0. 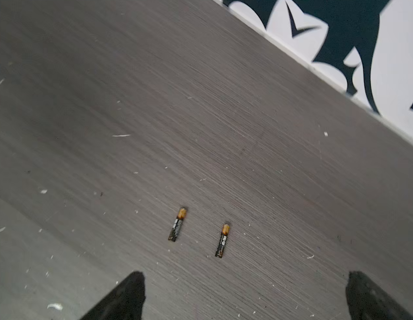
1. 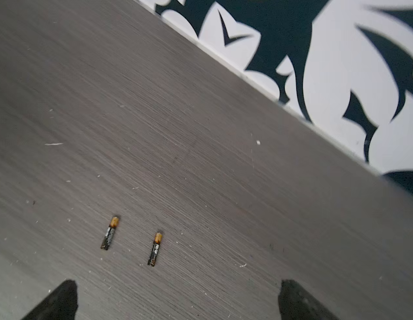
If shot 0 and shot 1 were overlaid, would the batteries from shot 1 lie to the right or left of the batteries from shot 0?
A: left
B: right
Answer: A
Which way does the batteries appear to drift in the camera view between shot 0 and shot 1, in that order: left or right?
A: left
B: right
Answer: A
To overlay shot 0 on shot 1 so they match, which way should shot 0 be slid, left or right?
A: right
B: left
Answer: B
